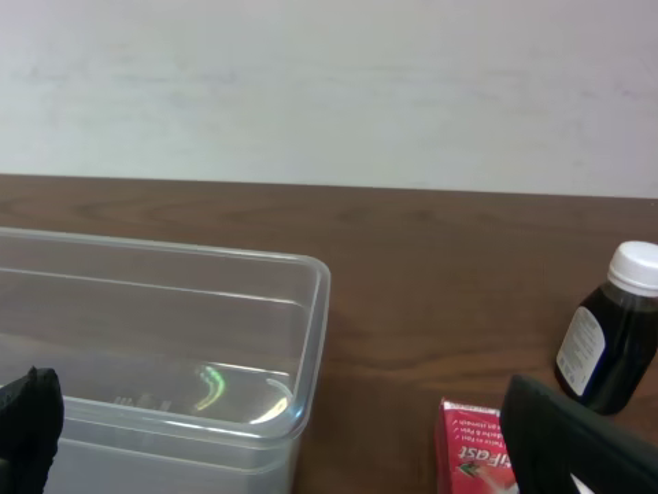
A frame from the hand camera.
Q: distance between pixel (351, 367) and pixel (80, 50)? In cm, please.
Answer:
about 49.9 cm
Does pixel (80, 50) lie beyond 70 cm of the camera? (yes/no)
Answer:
no
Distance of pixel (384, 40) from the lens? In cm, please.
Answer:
about 50.7 cm
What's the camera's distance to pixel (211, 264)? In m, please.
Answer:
about 0.280 m
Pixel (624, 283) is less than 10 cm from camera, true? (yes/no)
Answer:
no
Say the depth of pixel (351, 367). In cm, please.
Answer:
about 33.4 cm
